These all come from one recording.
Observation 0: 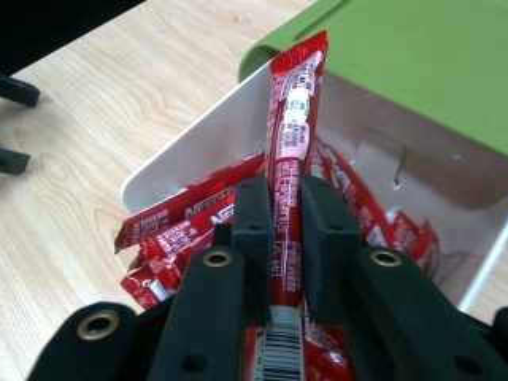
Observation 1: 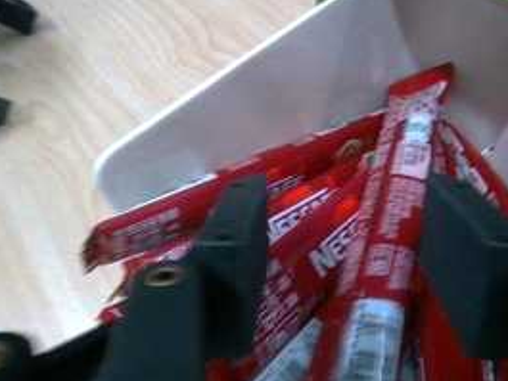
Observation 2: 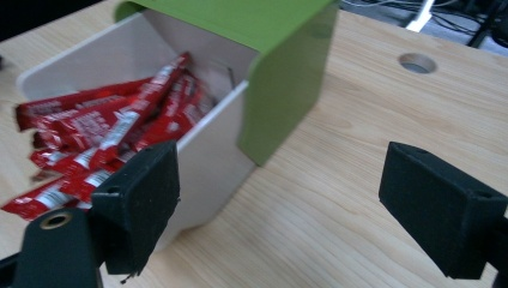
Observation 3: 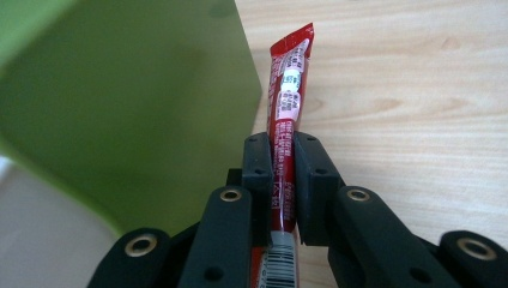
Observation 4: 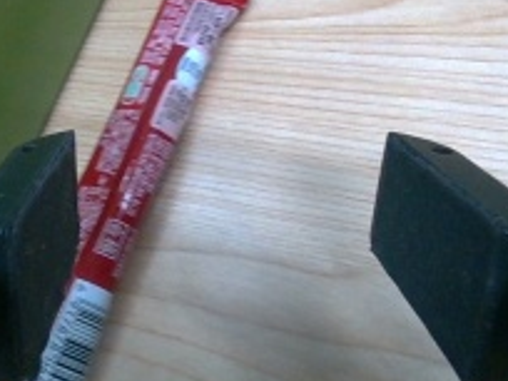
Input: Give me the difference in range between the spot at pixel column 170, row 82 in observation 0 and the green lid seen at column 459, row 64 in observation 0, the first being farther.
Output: approx. 8.3 inches
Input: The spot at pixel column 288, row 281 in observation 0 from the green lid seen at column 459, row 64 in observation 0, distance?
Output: approx. 5.4 inches
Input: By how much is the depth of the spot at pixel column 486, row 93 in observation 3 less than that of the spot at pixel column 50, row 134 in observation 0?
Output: 7.2 inches
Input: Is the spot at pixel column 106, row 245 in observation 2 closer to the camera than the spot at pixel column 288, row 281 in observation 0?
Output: yes
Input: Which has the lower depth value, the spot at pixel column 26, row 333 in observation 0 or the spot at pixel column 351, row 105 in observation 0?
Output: the spot at pixel column 351, row 105 in observation 0
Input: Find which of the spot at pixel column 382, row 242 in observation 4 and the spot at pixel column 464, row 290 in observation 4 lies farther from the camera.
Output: the spot at pixel column 382, row 242 in observation 4
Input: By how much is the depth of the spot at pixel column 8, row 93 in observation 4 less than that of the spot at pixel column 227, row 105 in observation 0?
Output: 1.6 inches
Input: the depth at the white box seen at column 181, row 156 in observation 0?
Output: approx. 6.8 inches
